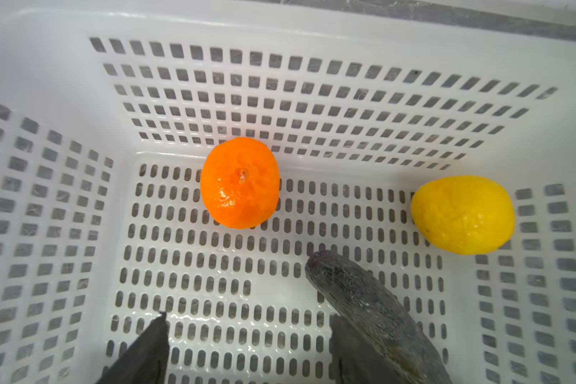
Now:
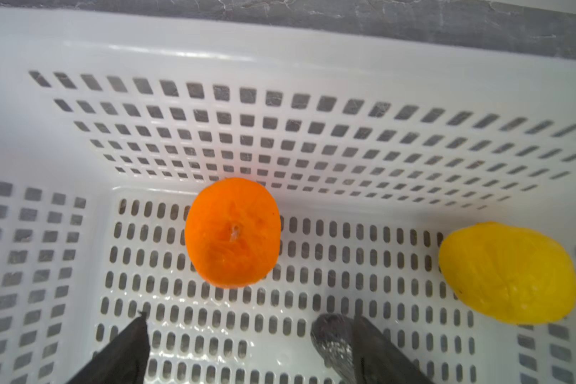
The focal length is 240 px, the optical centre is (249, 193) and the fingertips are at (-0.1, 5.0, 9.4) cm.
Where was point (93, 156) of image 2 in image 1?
[123, 120]
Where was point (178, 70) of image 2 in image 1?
[205, 36]
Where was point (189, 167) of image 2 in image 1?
[203, 131]
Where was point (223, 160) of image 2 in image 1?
[232, 122]
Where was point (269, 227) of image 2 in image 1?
[270, 175]
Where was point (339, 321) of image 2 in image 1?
[328, 253]
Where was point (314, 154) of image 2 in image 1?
[306, 114]
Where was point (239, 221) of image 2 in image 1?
[246, 167]
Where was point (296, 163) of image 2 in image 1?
[291, 124]
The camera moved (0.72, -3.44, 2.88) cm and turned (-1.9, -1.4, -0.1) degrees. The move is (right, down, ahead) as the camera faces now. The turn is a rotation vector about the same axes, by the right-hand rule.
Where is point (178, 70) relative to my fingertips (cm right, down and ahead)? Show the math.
Same point in image 1: (205, 36)
Lens distortion: small, but non-square pixels can throw off triangulation
Estimated depth ≈ 8.7 cm
Right of the camera ≈ -2.6 cm
Down from the camera ≈ -4.2 cm
Offset = (right, down, depth) − fingertips = (-2.6, -4.2, 8.7) − (-0.1, 5.0, 9.4) = (-2.5, -9.2, -0.7) cm
Is that point where the fingertips would close? no
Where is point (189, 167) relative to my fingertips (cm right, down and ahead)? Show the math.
Same point in image 1: (203, 131)
Lens distortion: small
With the camera's turn undone = (203, 131) rotated by (1.9, 1.4, 0.1) degrees = (209, 123)
Shift in y = 123 − 167 = -44 px
Pixels from centre = 123 − 193 = -70 px
Depth = (focal length × move down − pixels from centre × move ahead) / shift = (240 × (-3.44) − (-70) × 2.88) / (-44) = (-825.6 − (-201.6)) / (-44) = -624 / (-44) = 14.2 cm
Right of the camera = (x − centre x) × depth / focal length = (189 − 249) × 14.2 / 240 = -3.5 cm
Down from the camera = (y − centre y) × depth / focal length = (167 − 193) × 14.2 / 240 = -1.5 cm
Offset = (right, down, depth) − fingertips = (-3.5, -1.5, 14.2) − (-0.1, 5.0, 9.4) = (-3.4, -6.5, 4.8) cm
Is that point where the fingertips would close? no
